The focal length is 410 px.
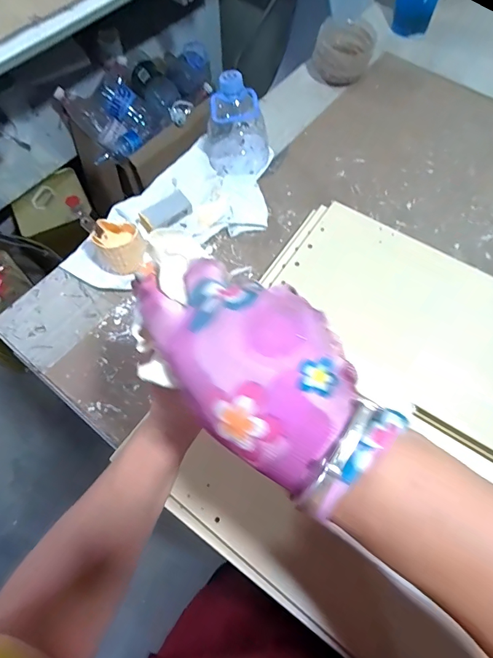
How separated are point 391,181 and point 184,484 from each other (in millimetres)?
535

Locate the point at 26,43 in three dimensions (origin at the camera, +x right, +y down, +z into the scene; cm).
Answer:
(-46.2, -59.8, 86.2)

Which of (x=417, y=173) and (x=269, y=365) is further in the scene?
(x=417, y=173)

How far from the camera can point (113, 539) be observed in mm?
292

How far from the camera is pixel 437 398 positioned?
0.481m

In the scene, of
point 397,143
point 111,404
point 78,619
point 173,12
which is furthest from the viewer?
point 173,12

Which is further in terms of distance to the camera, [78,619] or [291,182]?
[291,182]

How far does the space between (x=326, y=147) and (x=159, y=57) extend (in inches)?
46.36

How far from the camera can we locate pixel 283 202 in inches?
24.64

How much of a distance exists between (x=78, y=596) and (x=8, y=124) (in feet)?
4.509

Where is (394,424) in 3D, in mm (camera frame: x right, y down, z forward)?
(64, 41, 177)

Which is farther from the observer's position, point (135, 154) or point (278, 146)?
point (135, 154)

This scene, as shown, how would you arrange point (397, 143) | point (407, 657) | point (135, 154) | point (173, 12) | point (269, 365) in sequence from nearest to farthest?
point (269, 365)
point (407, 657)
point (397, 143)
point (135, 154)
point (173, 12)

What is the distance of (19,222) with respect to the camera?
4.595 feet

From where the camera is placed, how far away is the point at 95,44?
1.293 meters

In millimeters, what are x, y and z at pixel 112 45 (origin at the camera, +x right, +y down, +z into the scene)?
(-441, -934, 1357)

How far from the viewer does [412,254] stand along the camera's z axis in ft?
1.688

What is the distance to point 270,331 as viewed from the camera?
19.1 cm

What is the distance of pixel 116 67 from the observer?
4.543ft

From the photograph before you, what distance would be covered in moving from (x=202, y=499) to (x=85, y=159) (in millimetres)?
1423

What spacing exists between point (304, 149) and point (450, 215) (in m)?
0.253

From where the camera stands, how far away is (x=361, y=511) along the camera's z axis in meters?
0.168

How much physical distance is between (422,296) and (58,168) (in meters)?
1.423
